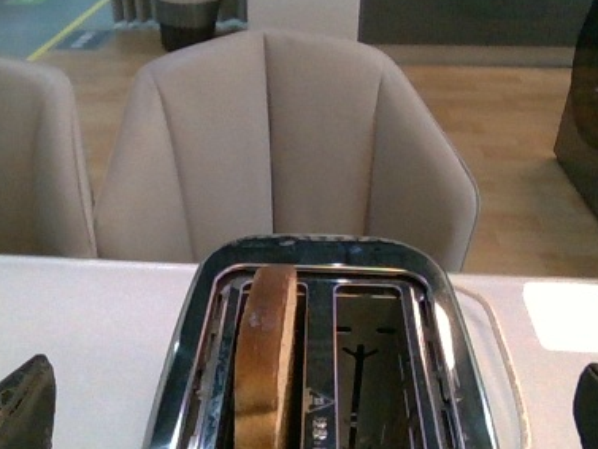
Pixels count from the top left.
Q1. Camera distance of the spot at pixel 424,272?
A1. 14.7 in.

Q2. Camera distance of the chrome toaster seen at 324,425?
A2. 10.8 in.

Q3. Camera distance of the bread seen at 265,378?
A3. 10.2 in.

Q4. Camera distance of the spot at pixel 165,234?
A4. 32.4 in.

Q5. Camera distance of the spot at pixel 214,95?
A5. 33.1 in.

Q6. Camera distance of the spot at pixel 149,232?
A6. 31.4 in.

